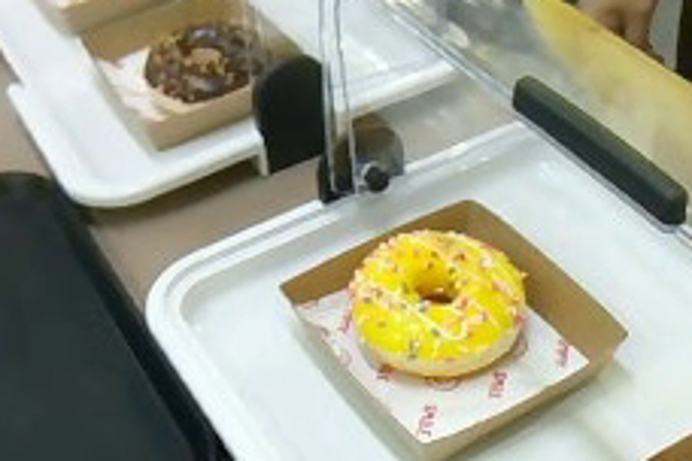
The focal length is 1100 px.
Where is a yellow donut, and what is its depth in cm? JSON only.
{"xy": [435, 295], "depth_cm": 58.3}
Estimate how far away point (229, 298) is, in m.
0.622
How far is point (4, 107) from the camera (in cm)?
79.3
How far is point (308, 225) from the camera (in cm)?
63.9
